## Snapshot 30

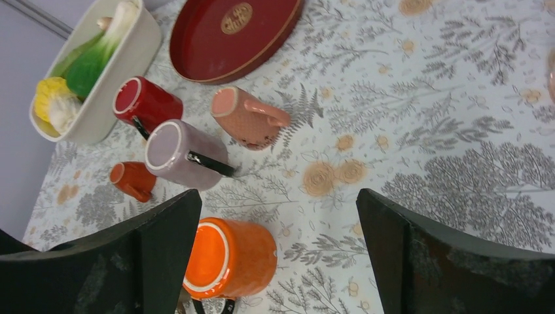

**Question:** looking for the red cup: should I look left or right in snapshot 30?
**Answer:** Left.

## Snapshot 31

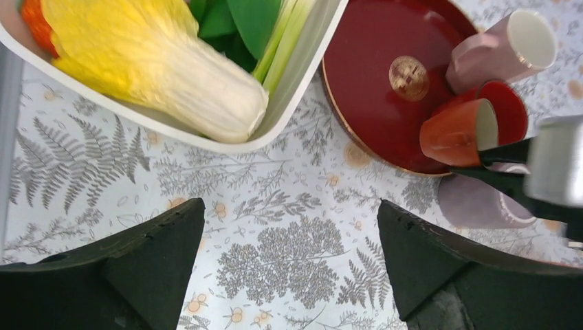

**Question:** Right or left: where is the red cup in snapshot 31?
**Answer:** Right.

